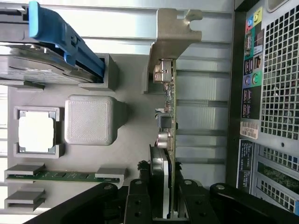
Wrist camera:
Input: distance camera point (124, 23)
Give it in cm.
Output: 24cm.
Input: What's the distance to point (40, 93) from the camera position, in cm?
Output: 24cm.
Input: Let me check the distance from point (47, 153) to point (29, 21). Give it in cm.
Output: 19cm.
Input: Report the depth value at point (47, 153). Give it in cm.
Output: 23cm.
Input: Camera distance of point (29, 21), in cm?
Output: 8cm.
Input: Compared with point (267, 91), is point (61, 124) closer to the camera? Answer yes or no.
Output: No.
